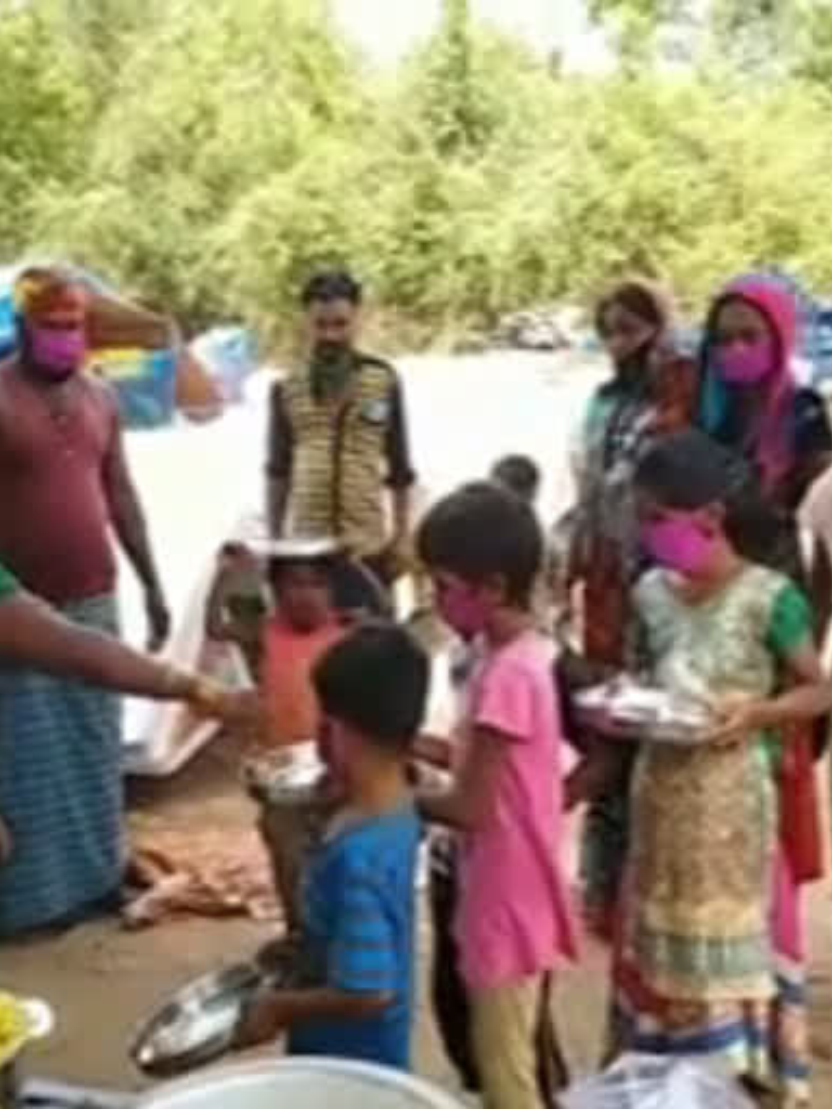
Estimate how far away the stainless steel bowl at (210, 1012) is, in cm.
229.3
